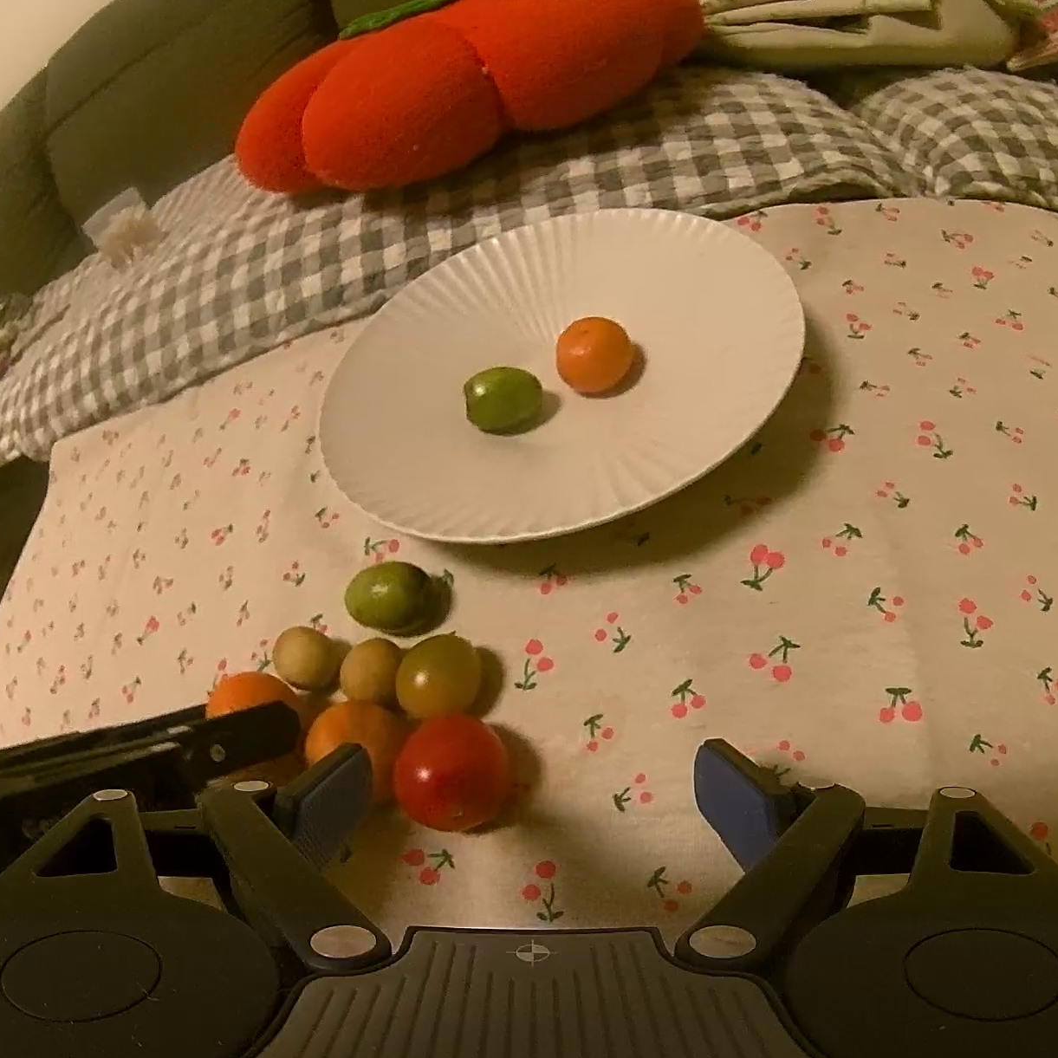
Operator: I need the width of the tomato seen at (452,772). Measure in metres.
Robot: The span of the tomato seen at (452,772) from edge to edge is 0.038 m.
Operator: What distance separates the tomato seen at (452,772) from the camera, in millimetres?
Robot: The distance between the lens and the tomato seen at (452,772) is 187 mm.
